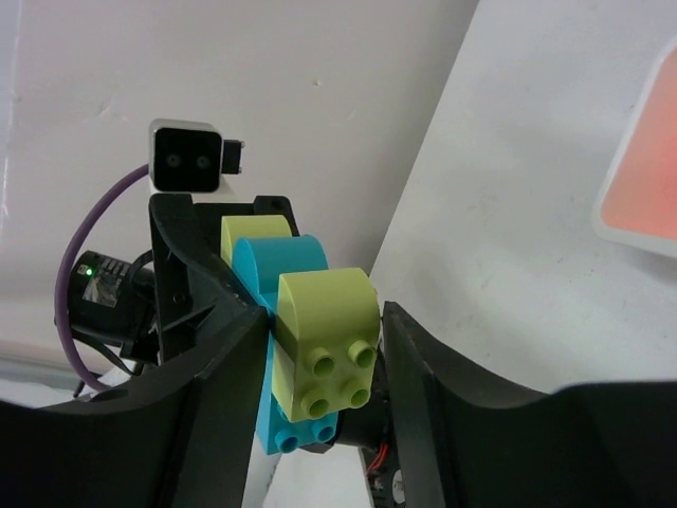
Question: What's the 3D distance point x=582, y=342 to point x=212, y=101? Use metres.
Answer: Around 0.554m

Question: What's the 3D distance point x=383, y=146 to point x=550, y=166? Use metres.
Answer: Around 0.365m

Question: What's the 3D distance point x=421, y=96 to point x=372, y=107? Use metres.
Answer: Around 0.078m

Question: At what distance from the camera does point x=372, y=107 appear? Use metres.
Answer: Around 0.641m

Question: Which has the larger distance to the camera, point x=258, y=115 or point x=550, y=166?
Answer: Point x=258, y=115

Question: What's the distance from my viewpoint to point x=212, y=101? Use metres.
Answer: Around 0.600m

